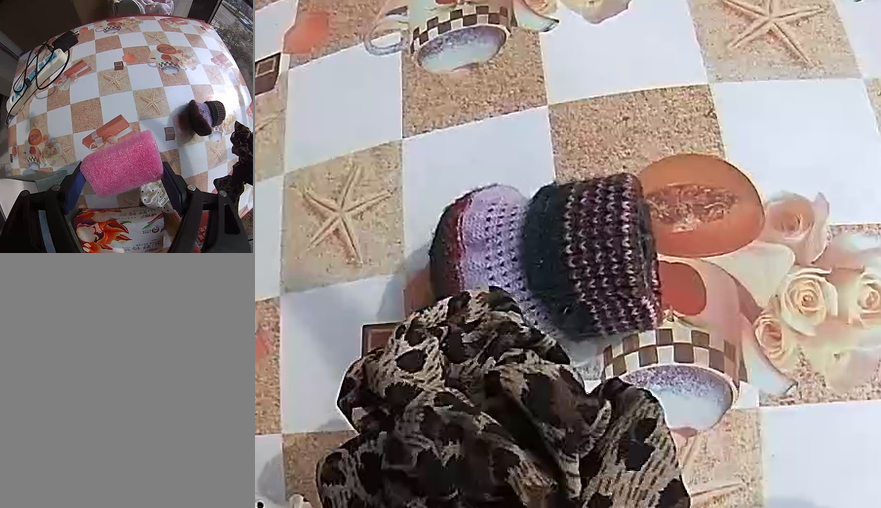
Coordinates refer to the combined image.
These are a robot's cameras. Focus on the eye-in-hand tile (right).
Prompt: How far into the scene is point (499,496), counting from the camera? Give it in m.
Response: 0.08 meters

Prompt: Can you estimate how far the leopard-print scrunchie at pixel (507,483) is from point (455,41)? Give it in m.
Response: 0.23 meters

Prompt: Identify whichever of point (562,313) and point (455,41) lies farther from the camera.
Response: point (455,41)

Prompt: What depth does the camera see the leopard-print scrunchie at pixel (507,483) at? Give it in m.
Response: 0.08 meters

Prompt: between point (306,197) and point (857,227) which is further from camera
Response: point (306,197)

